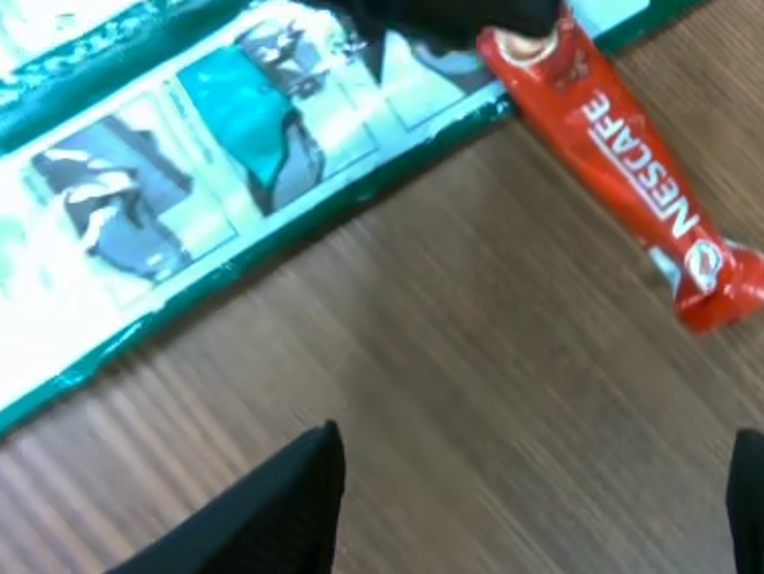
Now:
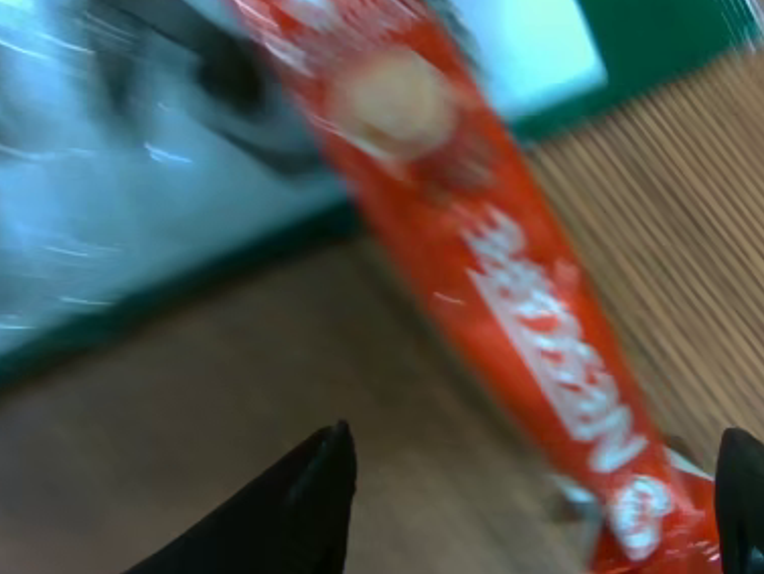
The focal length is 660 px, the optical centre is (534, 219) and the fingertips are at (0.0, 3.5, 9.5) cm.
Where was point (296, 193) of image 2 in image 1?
[474, 96]
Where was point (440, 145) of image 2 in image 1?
[554, 55]
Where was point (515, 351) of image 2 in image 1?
[614, 170]
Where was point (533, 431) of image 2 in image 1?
[631, 220]
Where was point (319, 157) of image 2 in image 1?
[484, 71]
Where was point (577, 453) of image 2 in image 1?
[660, 228]
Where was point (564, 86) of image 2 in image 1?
[624, 12]
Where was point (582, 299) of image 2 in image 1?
[650, 136]
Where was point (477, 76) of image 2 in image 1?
[570, 12]
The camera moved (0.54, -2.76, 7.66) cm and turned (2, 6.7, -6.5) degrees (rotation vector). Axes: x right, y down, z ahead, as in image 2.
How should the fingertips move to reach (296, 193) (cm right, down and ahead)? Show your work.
In image 1: (474, 96)
Lens distortion: small
Corrected for the turn = (474, 96) rotated by (-2, -6.7, 6.5) degrees = (409, 107)
Disparity in x = 409 - 296 = 113 px
Pixels from centre = 409 - 534 = -125 px
Depth = (focal length * move right - pixels from centre * move ahead) / disparity = (660 * 0.54 - (-125) * 7.66) / 113 = (356.4 - (-957.5)) / 113 = 1313.9 / 113 = 11.6 cm
Right of the camera = (x - centre x) * depth / focal length = (296 - 534) * 11.6 / 660 = -4.2 cm
Down from the camera = (y - centre y) * depth / focal length = (193 - 219) * 11.6 / 660 = -0.5 cm
From the fingertips = (right, down, depth) - fingertips = (-4.2, -0.5, 11.6) - (0.0, 3.5, 9.5) = (-4.2, -4.0, 2.1) cm
Between the fingers? no
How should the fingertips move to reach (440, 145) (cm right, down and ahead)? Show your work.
In image 1: (554, 55)
Lens distortion: small
Corrected for the turn = (554, 55) rotated by (-2, -6.7, 6.5) degrees = (494, 78)
Disparity in y = 78 - 145 = -67 px
Pixels from centre = 78 - 219 = -141 px
Depth = (focal length * move down - pixels from centre * move ahead) / disparity = (660 * (-2.76) - (-141) * 7.66) / (-67) = (-1821.6 - (-1080.06)) / (-67) = -741.54 / (-67) = 11.1 cm
Right of the camera = (x - centre x) * depth / focal length = (440 - 534) * 11.1 / 660 = -1.6 cm
Down from the camera = (y - centre y) * depth / focal length = (145 - 219) * 11.1 / 660 = -1.2 cm
From the fingertips = (right, down, depth) - fingertips = (-1.6, -1.2, 11.1) - (0.0, 3.5, 9.5) = (-1.6, -4.7, 1.6) cm
Between the fingers? no
